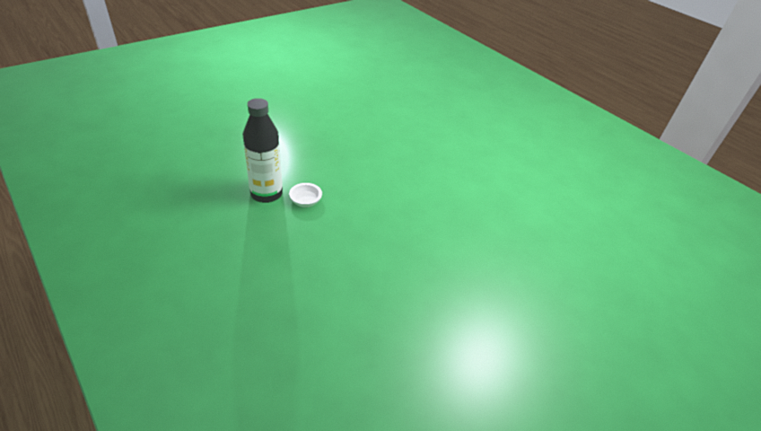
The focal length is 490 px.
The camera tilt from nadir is 47°.
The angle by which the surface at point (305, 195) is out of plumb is 88°.
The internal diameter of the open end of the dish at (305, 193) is 1.7 inches.
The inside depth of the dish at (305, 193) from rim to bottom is 0.4 inches.
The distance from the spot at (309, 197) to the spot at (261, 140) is 5.4 inches.
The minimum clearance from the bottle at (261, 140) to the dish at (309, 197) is 0.6 inches.
